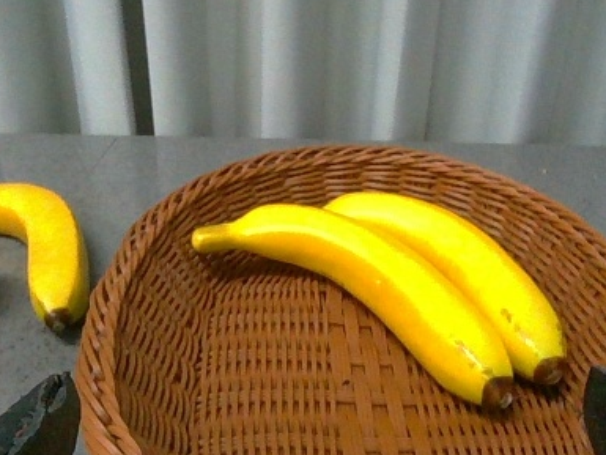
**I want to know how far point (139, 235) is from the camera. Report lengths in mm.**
approximately 325 mm

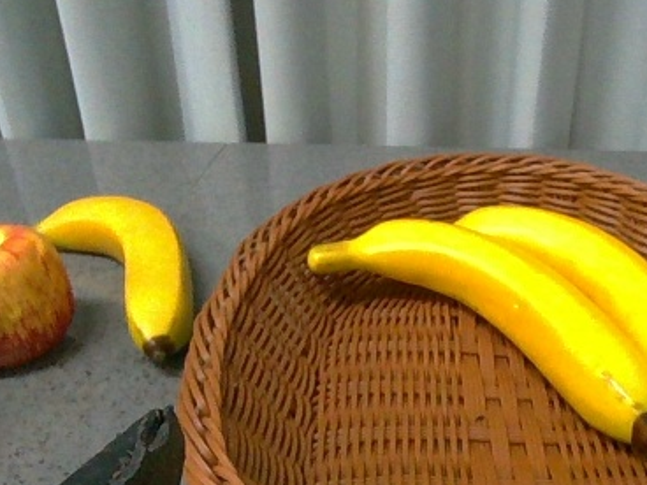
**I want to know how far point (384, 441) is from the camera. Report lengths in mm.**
approximately 293 mm

